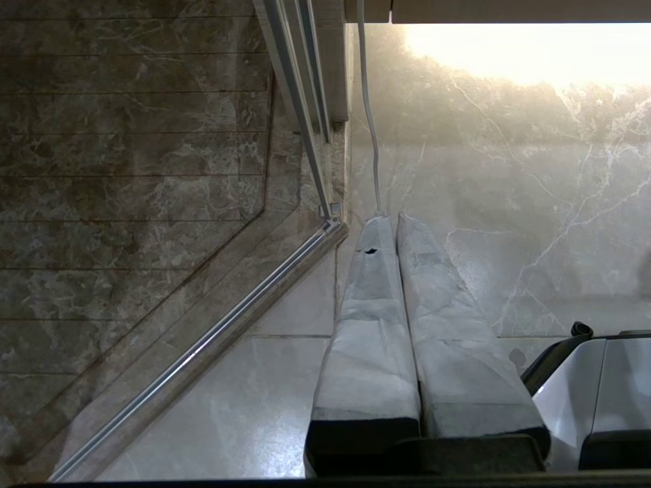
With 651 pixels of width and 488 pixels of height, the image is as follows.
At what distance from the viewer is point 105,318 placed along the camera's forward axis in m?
0.65

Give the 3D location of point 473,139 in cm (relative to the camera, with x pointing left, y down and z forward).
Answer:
(-25.0, -17.9, 71.5)

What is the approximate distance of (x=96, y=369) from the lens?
62.8 cm

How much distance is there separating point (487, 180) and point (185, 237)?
1.608ft

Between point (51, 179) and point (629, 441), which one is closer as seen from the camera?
point (629, 441)

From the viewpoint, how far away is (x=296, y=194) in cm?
69.5

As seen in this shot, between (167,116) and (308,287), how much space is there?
1.231 feet

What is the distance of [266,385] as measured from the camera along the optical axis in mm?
630

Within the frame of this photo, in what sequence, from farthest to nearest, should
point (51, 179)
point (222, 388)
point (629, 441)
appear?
point (51, 179)
point (222, 388)
point (629, 441)

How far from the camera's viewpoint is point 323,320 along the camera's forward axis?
0.66 metres

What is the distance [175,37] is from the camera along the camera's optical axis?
784 mm

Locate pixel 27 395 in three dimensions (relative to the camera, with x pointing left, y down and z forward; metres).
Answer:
(0.415, 0.211, 0.622)

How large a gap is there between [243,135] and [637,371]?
63.0cm

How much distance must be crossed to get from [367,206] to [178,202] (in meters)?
0.30

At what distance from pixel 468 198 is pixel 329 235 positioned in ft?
0.78

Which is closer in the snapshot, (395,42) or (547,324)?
(547,324)

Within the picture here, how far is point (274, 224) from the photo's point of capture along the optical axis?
67.7 centimetres

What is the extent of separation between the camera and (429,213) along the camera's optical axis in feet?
2.06

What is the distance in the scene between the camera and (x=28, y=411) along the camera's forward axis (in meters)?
0.61

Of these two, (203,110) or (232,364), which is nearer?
(232,364)

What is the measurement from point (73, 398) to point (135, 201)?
298 millimetres

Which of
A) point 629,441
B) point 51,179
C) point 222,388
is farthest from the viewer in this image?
point 51,179

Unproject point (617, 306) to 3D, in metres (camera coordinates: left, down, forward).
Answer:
(-0.449, 0.096, 0.631)
